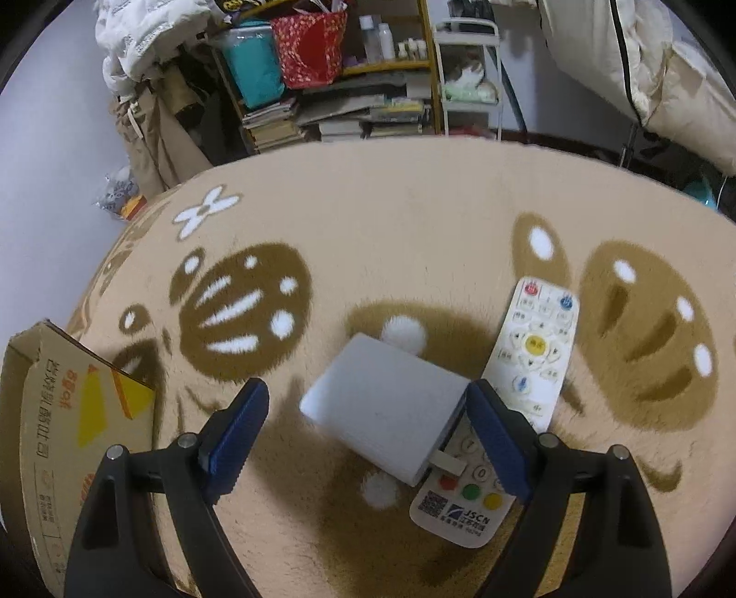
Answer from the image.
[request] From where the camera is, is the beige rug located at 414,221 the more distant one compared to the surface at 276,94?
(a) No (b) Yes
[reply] (a) No
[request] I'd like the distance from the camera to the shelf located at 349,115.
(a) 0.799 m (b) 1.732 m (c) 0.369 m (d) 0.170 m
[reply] (a) 0.799 m
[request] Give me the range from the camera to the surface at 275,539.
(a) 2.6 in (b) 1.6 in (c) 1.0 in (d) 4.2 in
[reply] (d) 4.2 in
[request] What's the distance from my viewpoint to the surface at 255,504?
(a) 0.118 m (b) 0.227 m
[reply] (a) 0.118 m
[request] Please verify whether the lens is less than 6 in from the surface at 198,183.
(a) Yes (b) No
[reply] (b) No
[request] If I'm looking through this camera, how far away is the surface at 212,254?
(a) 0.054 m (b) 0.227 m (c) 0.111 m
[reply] (b) 0.227 m
